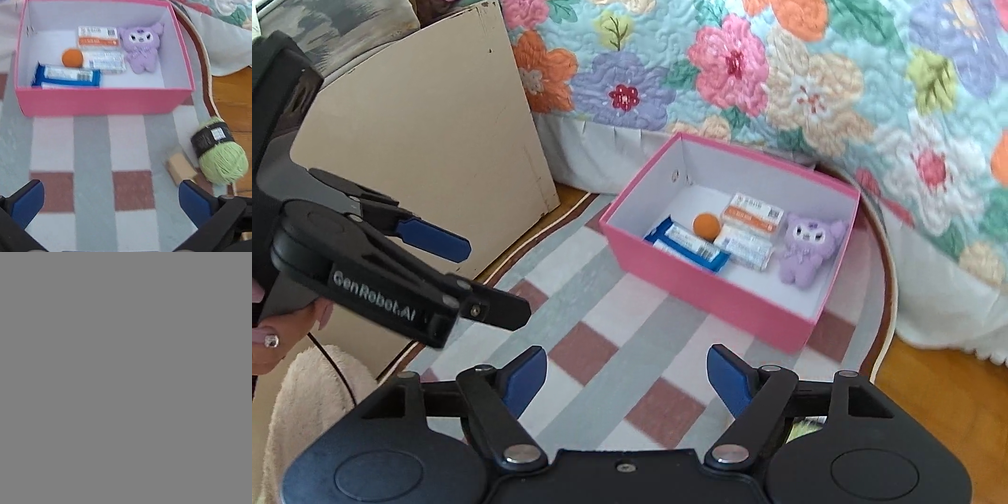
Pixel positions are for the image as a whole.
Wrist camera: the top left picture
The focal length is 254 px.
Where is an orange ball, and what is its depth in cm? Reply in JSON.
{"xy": [71, 58], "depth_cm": 46.1}
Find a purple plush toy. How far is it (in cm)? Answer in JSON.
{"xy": [142, 48], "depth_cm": 49.3}
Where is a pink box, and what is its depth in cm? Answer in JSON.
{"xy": [106, 100], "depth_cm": 41.0}
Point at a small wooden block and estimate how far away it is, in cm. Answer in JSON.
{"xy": [179, 168], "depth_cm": 41.9}
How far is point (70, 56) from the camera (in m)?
0.460
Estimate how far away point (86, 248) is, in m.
0.365
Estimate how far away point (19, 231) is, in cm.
7.4
